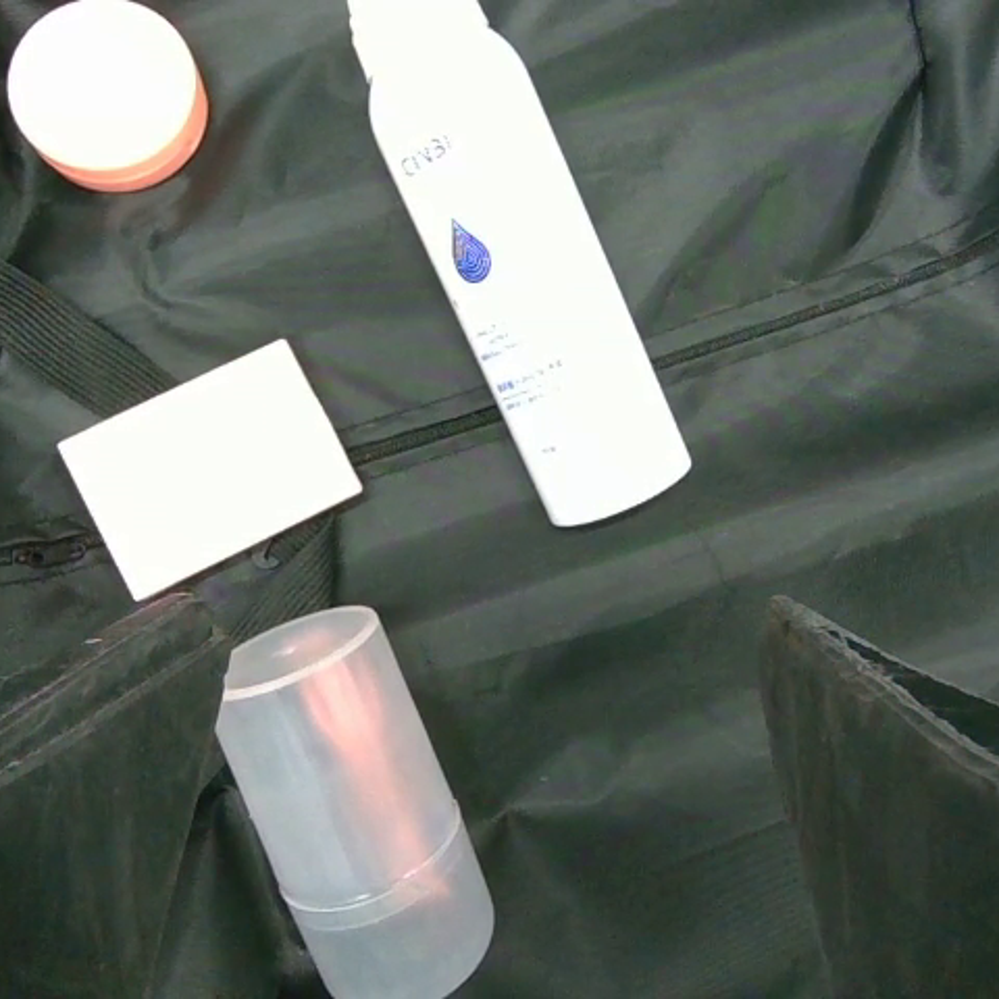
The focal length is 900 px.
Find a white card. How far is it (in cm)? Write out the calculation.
Location: (211, 463)
Endpoints: (94, 525), (323, 412)
Span in the image = √((323 - 94)² + (525 - 412)²) = 255 px
Physical span ≈ 7.4 cm
Depth = focal length × physical span / span in the image = 900 × 7.4 / 255 = 26.1 cm
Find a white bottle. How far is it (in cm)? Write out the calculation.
Location: (519, 271)
Endpoints: (439, 277), (588, 212)
Span in the image = √((588 - 439)² + (277 - 212)²) = 163 px
Physical span ≈ 4.3 cm
Depth = focal length × physical span / span in the image = 900 × 4.3 / 163 = 23.7 cm
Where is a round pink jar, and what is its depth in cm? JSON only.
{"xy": [107, 88], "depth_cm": 26.7}
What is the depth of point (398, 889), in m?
0.23
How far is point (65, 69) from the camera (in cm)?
26.6
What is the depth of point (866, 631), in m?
0.27
